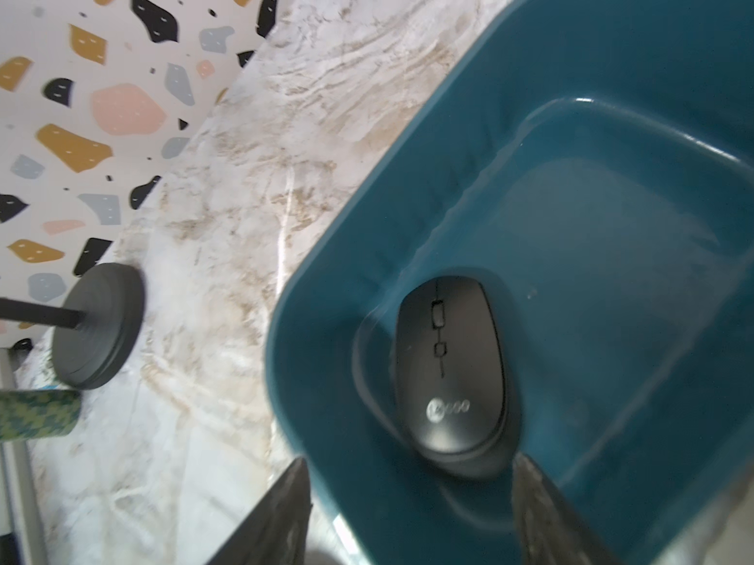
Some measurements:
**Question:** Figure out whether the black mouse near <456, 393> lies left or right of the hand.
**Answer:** right

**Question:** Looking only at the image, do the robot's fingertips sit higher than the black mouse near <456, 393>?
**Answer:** no

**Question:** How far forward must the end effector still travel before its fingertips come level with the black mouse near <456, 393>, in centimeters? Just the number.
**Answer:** 5.3

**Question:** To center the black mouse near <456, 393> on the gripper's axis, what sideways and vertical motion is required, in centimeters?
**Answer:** right by 1.9 and down by 2.0

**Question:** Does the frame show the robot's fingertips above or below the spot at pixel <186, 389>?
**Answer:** below

